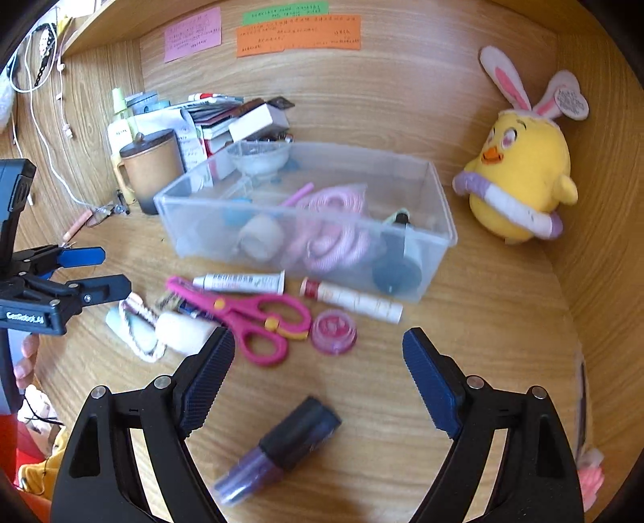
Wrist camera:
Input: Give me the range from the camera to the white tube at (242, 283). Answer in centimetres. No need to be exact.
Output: 20 centimetres.
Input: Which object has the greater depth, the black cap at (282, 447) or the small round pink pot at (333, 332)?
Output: The small round pink pot.
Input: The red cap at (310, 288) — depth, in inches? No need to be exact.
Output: 8 inches.
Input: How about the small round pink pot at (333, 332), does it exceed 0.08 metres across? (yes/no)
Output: No.
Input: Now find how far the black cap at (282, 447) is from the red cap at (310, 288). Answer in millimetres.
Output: 122 millimetres.
